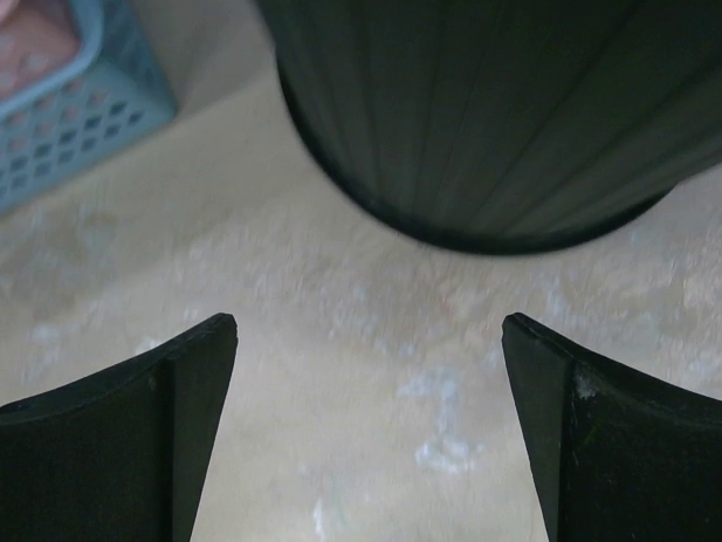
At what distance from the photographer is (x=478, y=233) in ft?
0.745

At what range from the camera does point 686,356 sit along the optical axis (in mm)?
235

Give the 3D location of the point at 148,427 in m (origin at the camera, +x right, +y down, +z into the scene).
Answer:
(-0.043, 0.031, 0.092)

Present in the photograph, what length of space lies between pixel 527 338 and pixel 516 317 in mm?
14

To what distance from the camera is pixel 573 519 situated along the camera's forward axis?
97 millimetres

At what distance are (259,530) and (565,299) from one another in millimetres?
216

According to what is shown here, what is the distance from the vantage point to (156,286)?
0.879ft

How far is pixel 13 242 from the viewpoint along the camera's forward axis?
0.278 metres

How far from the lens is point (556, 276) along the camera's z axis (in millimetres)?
243

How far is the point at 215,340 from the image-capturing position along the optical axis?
13.2 centimetres

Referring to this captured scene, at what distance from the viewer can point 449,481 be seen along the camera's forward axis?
24.9 centimetres

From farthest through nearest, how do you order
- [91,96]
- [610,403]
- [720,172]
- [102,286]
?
[102,286] > [720,172] > [91,96] > [610,403]

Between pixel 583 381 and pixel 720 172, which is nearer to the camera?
pixel 583 381

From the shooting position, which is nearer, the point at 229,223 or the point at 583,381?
the point at 583,381

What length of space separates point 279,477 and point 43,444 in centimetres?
21.7

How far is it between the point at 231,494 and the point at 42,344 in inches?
5.65

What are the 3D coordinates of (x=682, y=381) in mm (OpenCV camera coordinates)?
(171, 58, 236)

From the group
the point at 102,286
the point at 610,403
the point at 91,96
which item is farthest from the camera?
the point at 102,286

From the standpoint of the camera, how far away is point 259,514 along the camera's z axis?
0.856 feet

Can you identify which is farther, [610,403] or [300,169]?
[300,169]

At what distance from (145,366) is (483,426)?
19.7cm

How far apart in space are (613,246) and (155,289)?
25.7cm

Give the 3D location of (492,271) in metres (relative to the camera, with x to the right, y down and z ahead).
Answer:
(0.071, 0.000, 0.247)
